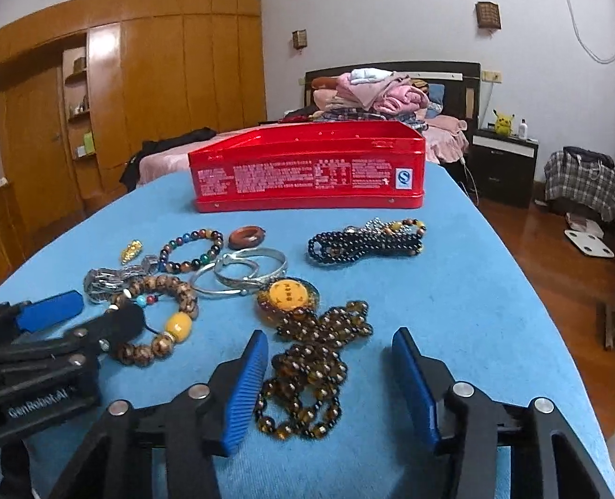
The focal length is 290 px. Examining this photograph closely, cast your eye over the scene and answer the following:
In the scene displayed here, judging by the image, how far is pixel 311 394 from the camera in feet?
0.316

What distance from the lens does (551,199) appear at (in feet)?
4.494

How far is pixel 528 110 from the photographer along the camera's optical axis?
148.7 centimetres

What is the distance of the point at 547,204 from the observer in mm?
1532

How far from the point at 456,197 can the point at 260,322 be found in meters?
0.253

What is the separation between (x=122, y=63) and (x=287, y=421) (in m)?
3.469

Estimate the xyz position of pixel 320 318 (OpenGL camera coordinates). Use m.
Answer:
(0.005, -0.030, -0.124)

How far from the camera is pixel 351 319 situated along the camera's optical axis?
0.403 feet

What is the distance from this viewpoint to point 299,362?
0.102 m

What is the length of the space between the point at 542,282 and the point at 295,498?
124.2 cm

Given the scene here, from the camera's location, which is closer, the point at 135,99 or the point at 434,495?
the point at 434,495

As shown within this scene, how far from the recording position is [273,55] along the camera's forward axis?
10.218 feet

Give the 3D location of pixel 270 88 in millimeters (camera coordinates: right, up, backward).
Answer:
(-522, 2132, -3392)

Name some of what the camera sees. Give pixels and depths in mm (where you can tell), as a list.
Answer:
- red tin box (306,173): 259 mm
- amber bead necklace (311,363)

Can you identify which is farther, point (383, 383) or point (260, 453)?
point (383, 383)

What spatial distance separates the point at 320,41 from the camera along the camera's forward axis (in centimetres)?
255.4

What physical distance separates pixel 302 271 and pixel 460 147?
2.034 m

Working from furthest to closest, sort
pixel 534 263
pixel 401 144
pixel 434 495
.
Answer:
1. pixel 534 263
2. pixel 401 144
3. pixel 434 495
